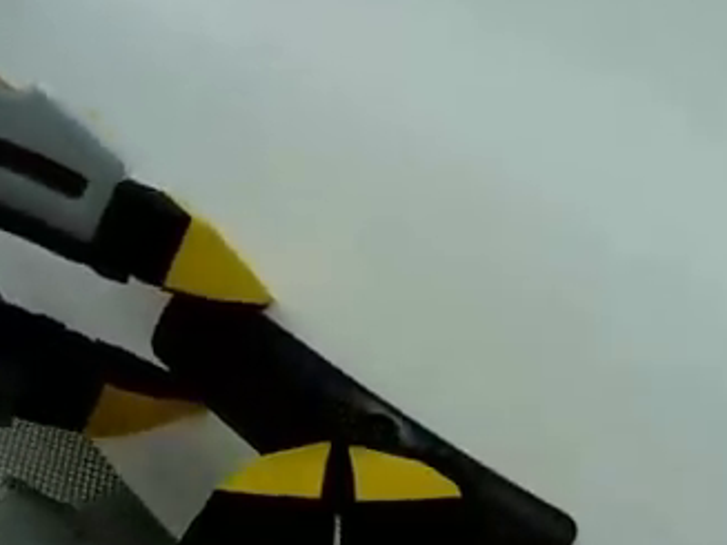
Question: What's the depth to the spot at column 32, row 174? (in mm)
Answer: 81 millimeters

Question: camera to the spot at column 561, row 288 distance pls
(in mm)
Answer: 132 millimeters

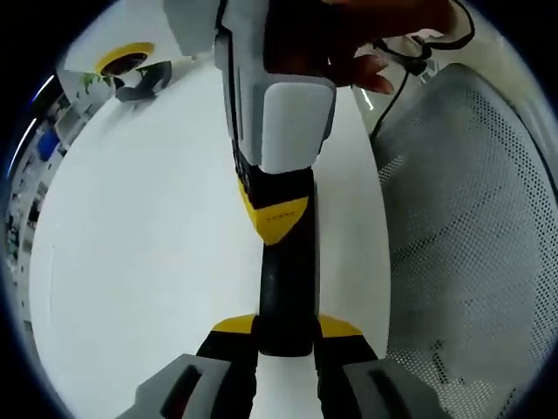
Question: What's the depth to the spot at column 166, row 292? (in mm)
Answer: 126 millimeters

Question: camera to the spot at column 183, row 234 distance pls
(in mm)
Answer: 146 millimeters

